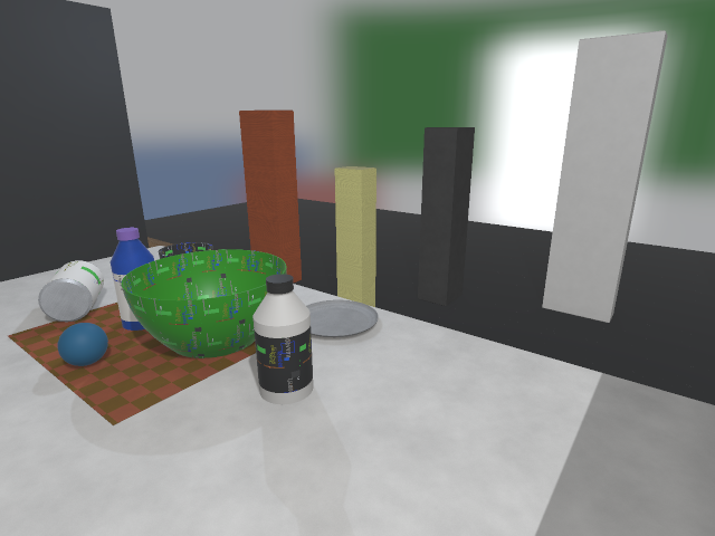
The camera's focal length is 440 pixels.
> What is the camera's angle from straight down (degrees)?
72
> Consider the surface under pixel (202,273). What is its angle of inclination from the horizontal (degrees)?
73
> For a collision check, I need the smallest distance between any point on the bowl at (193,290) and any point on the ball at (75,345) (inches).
2
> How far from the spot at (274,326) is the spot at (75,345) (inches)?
11
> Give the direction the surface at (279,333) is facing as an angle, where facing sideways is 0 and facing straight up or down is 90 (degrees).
0
